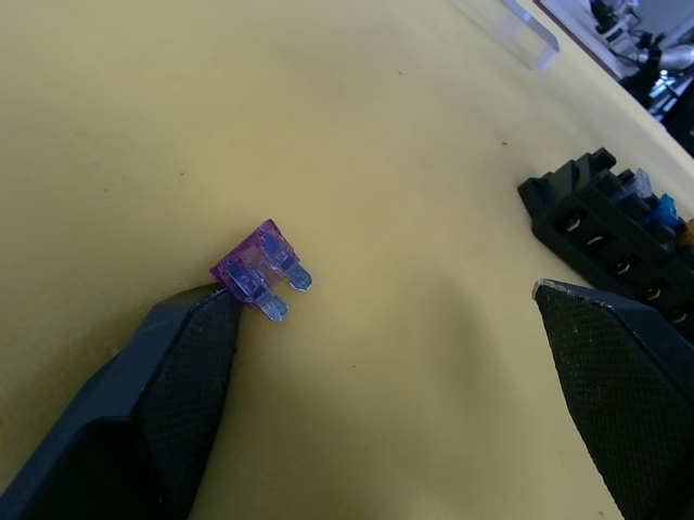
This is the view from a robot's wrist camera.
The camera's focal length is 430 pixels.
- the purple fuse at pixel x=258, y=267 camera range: 0.09 meters
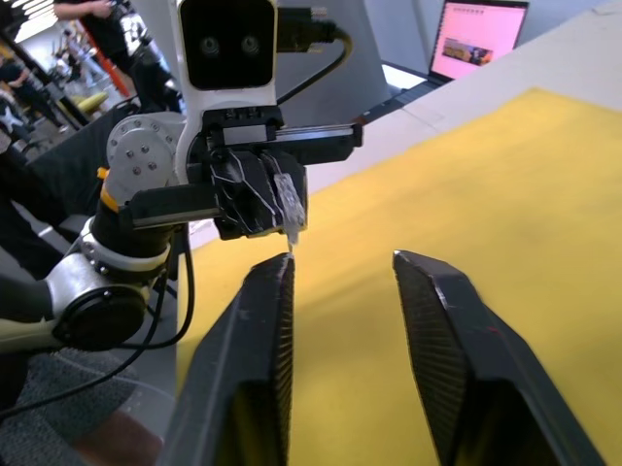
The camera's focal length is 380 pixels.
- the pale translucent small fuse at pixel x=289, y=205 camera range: 0.14 meters
